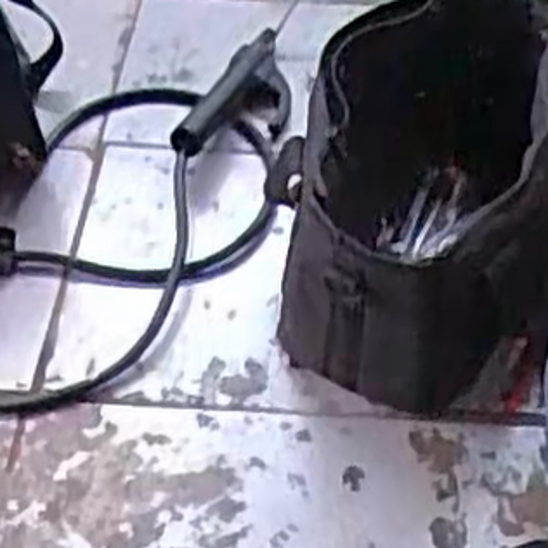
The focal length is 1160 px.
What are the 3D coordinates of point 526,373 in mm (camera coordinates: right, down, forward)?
(193, 76, 874)

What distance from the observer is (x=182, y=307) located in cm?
95.5

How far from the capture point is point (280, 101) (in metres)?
1.139

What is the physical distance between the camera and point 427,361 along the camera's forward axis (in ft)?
2.825

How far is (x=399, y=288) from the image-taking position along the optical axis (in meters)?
0.792

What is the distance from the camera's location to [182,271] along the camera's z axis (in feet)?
3.140

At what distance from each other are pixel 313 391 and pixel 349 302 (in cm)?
10.8

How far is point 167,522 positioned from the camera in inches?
32.13

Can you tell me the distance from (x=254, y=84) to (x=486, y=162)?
0.837 ft

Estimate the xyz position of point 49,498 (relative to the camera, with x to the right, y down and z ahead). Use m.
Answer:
(-0.159, 0.160, 0.840)

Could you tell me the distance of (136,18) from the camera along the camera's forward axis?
1185 mm

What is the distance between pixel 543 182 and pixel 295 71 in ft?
1.327

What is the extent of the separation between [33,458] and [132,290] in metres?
0.163

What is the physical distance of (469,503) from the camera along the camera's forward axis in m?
0.813

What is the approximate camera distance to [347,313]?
81.9cm

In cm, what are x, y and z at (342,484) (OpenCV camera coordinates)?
(4.9, 15.2, 83.1)

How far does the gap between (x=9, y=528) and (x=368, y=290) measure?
11.78 inches
